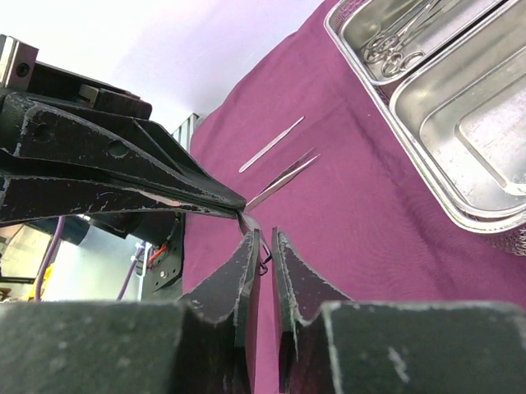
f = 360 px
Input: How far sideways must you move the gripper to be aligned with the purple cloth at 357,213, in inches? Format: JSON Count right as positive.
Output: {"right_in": 3.4}
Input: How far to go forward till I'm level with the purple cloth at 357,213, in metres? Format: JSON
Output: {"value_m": 0.122}
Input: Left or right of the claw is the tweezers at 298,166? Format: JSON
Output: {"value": "right"}
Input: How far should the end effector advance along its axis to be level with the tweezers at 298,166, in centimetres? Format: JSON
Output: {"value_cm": 22.3}
